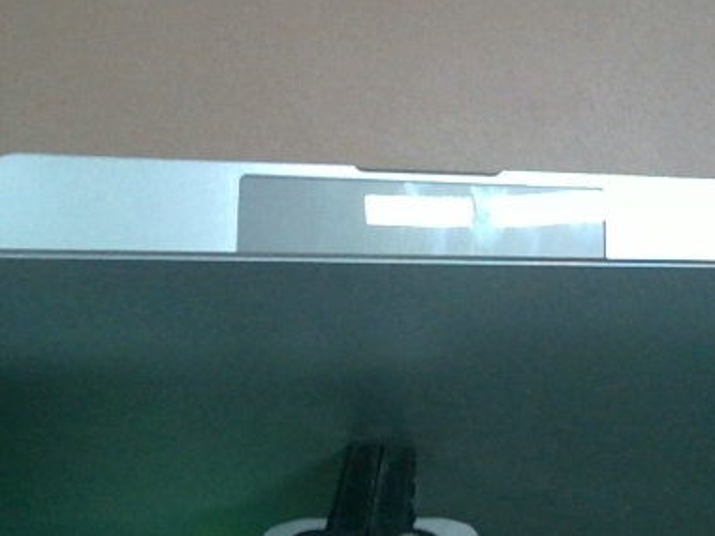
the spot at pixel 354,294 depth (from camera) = 133 mm
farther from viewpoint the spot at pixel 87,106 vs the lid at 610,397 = the spot at pixel 87,106
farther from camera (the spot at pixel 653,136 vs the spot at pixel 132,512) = the spot at pixel 653,136
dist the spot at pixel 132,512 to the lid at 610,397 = 103 mm
